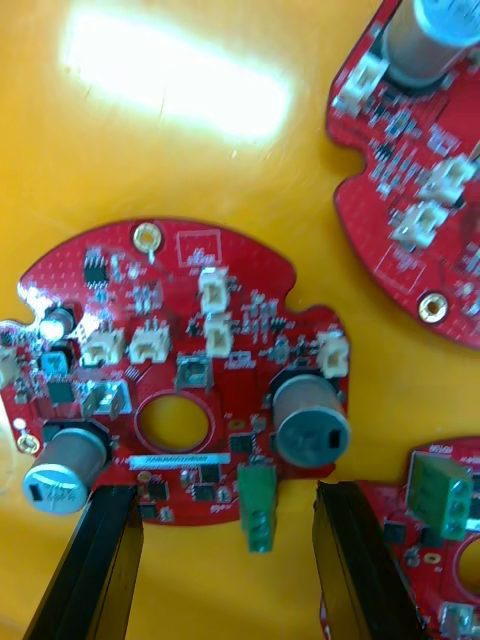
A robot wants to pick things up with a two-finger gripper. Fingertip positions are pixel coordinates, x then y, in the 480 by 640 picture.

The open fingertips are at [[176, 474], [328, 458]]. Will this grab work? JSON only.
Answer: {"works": false, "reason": "slips"}

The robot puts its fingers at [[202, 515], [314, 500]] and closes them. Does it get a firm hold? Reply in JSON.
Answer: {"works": true}

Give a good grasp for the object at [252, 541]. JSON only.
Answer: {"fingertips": [[199, 502], [312, 501]]}

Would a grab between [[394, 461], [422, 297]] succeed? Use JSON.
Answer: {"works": false, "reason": "misses"}

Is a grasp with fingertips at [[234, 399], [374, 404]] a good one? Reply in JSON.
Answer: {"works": true}

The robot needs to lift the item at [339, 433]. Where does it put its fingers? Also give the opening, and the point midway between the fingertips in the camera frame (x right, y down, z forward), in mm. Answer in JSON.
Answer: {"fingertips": [[227, 385], [384, 391]], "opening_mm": 38, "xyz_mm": [18, 19, 95]}

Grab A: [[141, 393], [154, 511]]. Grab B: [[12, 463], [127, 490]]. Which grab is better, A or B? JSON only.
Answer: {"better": "B", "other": "misses"}

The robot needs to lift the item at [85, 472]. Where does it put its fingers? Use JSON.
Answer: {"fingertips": [[4, 426], [138, 486]]}

